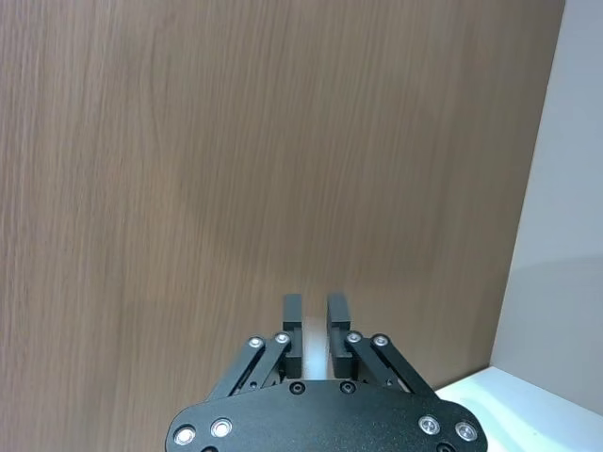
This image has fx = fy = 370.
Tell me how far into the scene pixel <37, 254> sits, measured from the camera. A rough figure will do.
22 cm
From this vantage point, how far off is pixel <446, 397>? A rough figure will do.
58 cm
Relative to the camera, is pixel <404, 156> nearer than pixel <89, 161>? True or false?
False
